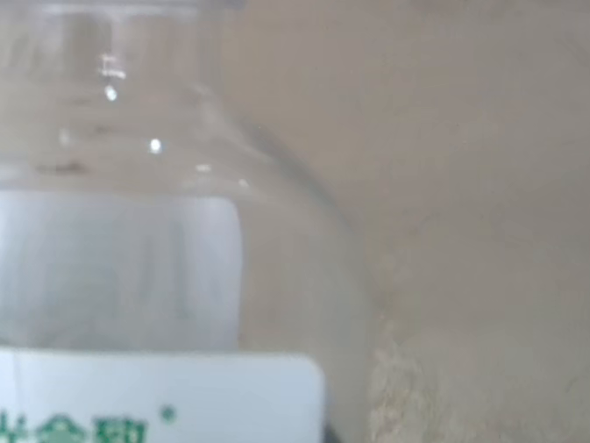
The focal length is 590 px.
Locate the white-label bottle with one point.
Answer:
(81, 246)

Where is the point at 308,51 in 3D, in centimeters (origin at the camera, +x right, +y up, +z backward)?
(0.6, 8.5, -33.1)

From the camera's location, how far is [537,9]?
35.0 cm

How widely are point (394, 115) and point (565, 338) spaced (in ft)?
0.349

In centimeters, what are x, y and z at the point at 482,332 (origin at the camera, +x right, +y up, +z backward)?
(6.9, -3.9, -29.8)

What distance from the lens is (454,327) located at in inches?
11.68

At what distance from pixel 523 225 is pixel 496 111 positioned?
5.2 cm

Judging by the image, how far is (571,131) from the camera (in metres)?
0.330

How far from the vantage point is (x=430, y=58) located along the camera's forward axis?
336 mm

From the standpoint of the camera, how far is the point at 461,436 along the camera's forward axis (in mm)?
284

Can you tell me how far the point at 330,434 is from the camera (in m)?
0.071

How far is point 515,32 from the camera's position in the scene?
1.131 ft

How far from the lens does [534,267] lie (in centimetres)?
30.9
